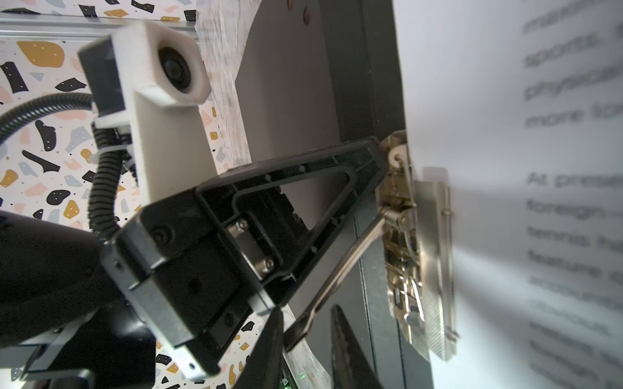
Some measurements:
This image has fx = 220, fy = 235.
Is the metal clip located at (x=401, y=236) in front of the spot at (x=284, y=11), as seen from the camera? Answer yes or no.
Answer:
yes
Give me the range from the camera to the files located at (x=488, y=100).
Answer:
Maybe 5.9 cm.
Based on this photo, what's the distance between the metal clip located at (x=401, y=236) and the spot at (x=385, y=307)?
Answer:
I'd say 4.9 cm.
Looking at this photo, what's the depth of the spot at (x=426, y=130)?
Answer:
7.6 cm, roughly.
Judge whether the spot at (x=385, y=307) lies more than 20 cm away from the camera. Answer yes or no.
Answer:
no
